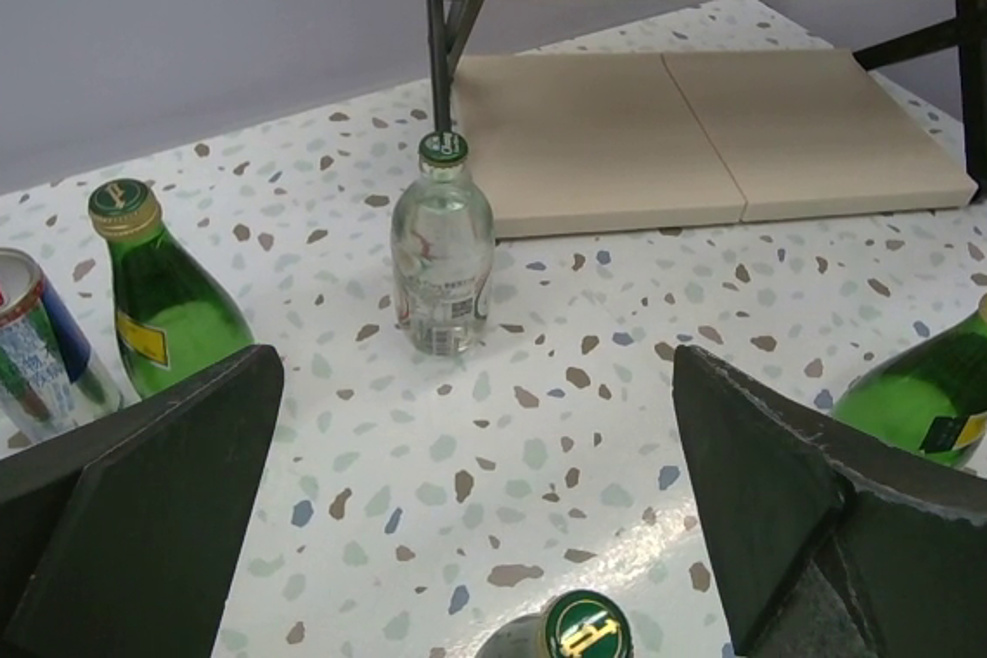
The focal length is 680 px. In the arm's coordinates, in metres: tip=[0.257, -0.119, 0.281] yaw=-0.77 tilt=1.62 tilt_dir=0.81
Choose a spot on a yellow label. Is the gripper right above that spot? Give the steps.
Yellow label: at (144, 338)
Where the gripper would land: below the picture
Offset right in the picture ≈ -0.167 m
Offset up in the picture ≈ 0.118 m
Picture right, in the arm's axes = (cos(yaw), sin(yaw)) = (cos(-0.77), sin(-0.77)) = (0.718, -0.696)
Picture up, in the arm's axes = (-sin(yaw), cos(yaw)) = (0.696, 0.718)
Move = offset right × picture right + offset up × picture up = -0.167 × (0.718, -0.696) + 0.118 × (0.696, 0.718) = (-0.038, 0.201) m
Goal = tip + move = (0.257, -0.119) + (-0.038, 0.201) = (0.219, 0.082) m
Length of the move = √((-0.038)² + 0.201²) = 0.205 m
Lined up (within 0.02 m)? 0.205 ≥ 0.02, so no
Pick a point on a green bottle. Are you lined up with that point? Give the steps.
Green bottle: at (925, 402)
Where the gripper would land: below the picture
Offset right in the picture ≈ 0.233 m
Offset up in the picture ≈ 0.098 m
Picture right, in the arm's axes = (cos(yaw), sin(yaw)) = (cos(-0.77), sin(-0.77)) = (0.718, -0.696)
Picture up, in the arm's axes = (-sin(yaw), cos(yaw)) = (0.696, 0.718)
Move = offset right × picture right + offset up × picture up = 0.233 × (0.718, -0.696) + 0.098 × (0.696, 0.718) = (0.236, -0.092) m
Goal = tip + move = (0.257, -0.119) + (0.236, -0.092) = (0.493, -0.211) m
Length of the move = √(0.236² + (-0.092)²) = 0.253 m
Lined up (within 0.02 m)? 0.253 ≥ 0.02, so no
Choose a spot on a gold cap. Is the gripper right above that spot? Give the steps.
Gold cap: at (125, 208)
Where the gripper would land: below the picture
Offset right in the picture ≈ -0.159 m
Offset up in the picture ≈ 0.137 m
Picture right, in the arm's axes = (cos(yaw), sin(yaw)) = (cos(-0.77), sin(-0.77)) = (0.718, -0.696)
Picture up, in the arm's axes = (-sin(yaw), cos(yaw)) = (0.696, 0.718)
Move = offset right × picture right + offset up × picture up = -0.159 × (0.718, -0.696) + 0.137 × (0.696, 0.718) = (-0.019, 0.209) m
Goal = tip + move = (0.257, -0.119) + (-0.019, 0.209) = (0.238, 0.090) m
Length of the move = √((-0.019)² + 0.209²) = 0.210 m
Lined up (within 0.02 m)? 0.210 ≥ 0.02, so no
